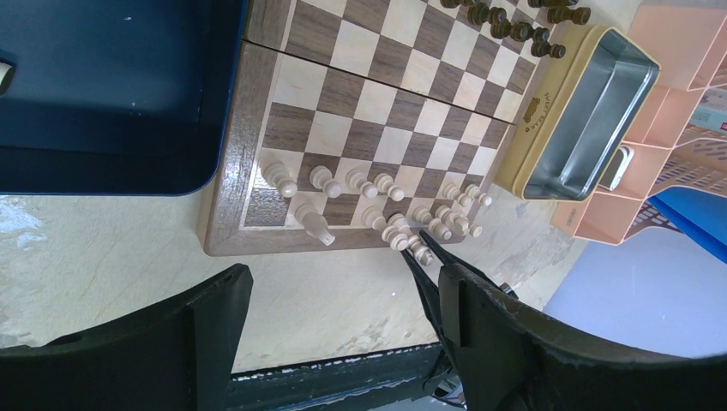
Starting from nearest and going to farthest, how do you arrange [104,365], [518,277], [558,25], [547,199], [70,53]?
[104,365] < [70,53] < [558,25] < [547,199] < [518,277]

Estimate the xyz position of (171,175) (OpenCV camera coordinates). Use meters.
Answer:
(-0.109, -0.019, 0.202)

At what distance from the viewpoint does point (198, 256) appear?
27.7cm

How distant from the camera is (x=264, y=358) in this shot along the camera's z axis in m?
0.377

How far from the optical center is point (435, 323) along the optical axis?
30.6 cm

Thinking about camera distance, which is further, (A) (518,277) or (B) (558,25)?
(A) (518,277)

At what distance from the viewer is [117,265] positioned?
246 mm

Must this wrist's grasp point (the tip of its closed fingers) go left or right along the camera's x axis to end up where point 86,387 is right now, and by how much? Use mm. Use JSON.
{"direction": "left", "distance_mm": 38}

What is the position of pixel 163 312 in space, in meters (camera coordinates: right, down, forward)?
(-0.050, 0.025, 0.090)

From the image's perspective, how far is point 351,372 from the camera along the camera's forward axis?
48.1cm

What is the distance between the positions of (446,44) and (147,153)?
0.219m

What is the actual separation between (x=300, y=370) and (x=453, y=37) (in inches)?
14.57

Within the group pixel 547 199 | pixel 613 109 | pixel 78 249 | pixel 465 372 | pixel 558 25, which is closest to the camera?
pixel 465 372

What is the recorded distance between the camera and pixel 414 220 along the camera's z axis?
14.07 inches

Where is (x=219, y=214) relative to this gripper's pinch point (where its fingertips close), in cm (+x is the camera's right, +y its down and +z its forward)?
(-9.0, -2.1, 9.4)

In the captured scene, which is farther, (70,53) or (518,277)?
(518,277)

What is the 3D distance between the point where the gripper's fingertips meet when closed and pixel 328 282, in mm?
234

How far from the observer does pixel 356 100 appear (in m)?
0.257

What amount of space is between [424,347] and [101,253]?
462 millimetres

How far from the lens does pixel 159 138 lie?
0.219m

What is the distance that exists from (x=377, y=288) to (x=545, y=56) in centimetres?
29.6

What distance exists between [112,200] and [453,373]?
60.6 centimetres

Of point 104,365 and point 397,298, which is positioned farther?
point 397,298

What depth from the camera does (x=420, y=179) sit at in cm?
33.5

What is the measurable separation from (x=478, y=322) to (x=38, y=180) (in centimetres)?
19.1

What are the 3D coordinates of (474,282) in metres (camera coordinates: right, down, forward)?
(0.034, 0.024, 0.118)

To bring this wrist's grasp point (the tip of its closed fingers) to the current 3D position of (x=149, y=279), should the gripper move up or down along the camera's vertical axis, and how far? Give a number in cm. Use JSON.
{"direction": "down", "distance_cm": 2.6}
